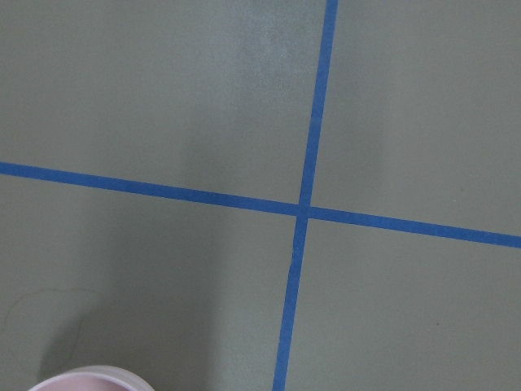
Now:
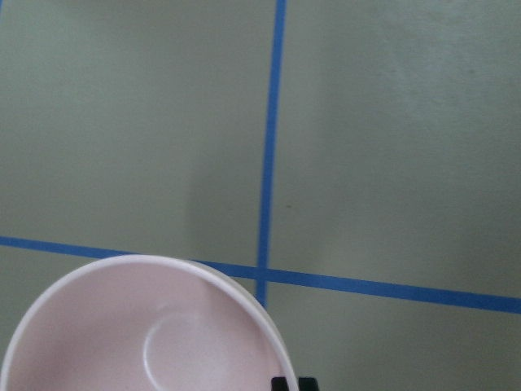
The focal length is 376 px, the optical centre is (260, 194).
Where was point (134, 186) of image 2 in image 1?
out of view
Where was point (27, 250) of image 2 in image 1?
out of view
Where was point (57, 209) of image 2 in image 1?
out of view
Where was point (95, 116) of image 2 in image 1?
out of view
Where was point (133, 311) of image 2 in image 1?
out of view
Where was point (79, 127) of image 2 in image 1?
out of view
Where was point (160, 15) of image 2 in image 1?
out of view
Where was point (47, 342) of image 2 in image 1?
out of view
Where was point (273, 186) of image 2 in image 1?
out of view
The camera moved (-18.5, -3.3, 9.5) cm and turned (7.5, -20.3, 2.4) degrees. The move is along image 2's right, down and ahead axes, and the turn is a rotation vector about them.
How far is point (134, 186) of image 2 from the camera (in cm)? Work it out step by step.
Same point in image 1: out of view, so can't triangulate
Estimated depth: about 35.3 cm
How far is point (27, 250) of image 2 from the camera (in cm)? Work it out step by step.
Same point in image 1: out of view, so can't triangulate
Estimated depth: about 38.3 cm
